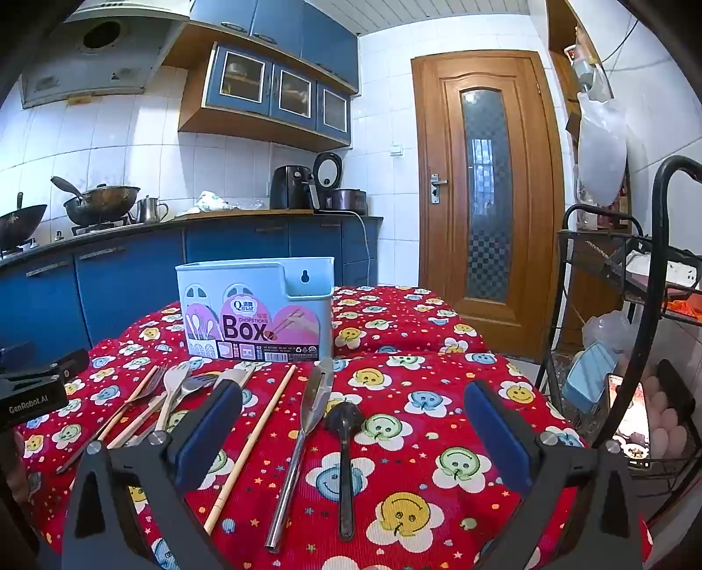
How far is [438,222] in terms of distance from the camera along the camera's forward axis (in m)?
1.46

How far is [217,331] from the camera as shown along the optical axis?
0.910ft

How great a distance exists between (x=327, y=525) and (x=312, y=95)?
179.2cm

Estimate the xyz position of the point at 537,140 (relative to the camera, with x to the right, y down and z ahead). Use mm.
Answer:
(1009, -893, 1001)

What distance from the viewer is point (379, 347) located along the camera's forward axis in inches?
13.39

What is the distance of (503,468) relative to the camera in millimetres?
65

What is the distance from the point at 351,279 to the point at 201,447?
1.49 metres

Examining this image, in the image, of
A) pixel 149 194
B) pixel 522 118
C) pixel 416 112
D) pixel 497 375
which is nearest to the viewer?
pixel 497 375

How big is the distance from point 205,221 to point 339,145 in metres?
1.25

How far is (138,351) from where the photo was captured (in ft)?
0.92

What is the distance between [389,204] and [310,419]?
1634 mm

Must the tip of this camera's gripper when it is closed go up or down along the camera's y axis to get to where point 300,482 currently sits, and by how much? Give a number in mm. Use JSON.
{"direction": "down", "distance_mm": 66}

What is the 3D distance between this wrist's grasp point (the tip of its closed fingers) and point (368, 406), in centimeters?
8.6

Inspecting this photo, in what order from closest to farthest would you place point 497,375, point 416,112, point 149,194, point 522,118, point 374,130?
point 497,375 < point 149,194 < point 522,118 < point 416,112 < point 374,130

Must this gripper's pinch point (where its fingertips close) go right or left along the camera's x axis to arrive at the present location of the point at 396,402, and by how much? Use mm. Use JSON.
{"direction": "right", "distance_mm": 35}

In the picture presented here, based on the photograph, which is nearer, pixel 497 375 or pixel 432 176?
pixel 497 375

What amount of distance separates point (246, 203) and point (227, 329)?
4.509ft

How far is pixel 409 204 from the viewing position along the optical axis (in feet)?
5.08

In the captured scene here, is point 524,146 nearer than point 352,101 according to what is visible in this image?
Yes

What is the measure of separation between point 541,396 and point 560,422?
4.0 cm

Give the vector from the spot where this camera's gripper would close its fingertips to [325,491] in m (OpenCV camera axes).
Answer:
(-0.016, 0.066, -0.007)

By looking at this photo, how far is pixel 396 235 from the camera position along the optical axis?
1.65 meters

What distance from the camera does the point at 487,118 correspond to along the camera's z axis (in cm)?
111.8

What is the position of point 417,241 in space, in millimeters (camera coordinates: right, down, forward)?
(400, -385, 1585)

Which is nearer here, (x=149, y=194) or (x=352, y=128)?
(x=149, y=194)

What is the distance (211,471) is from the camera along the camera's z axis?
12.8cm

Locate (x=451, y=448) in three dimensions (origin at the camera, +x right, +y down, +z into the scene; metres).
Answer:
(0.065, 0.095, 0.150)
